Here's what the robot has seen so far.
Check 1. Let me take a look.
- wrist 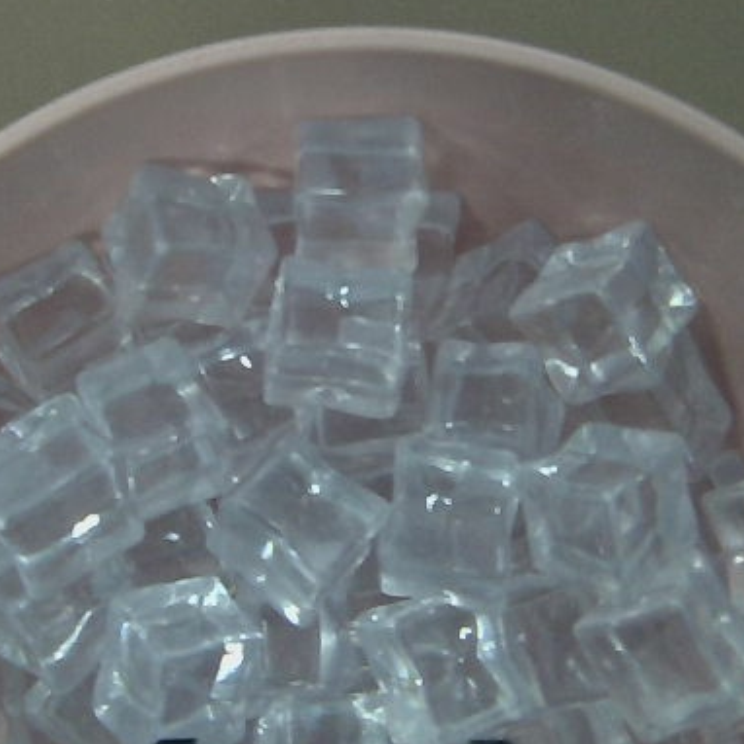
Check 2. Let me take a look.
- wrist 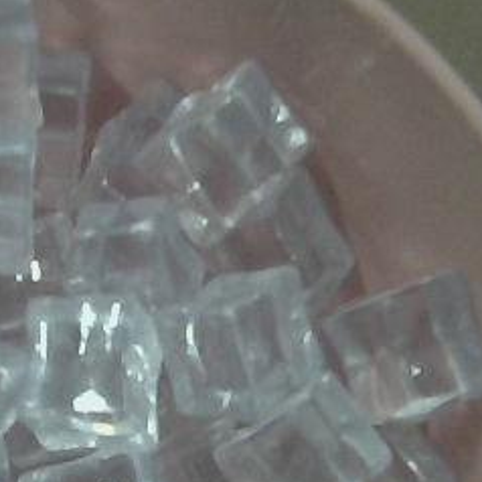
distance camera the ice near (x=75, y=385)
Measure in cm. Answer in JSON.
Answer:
{"estimate_cm": 18}
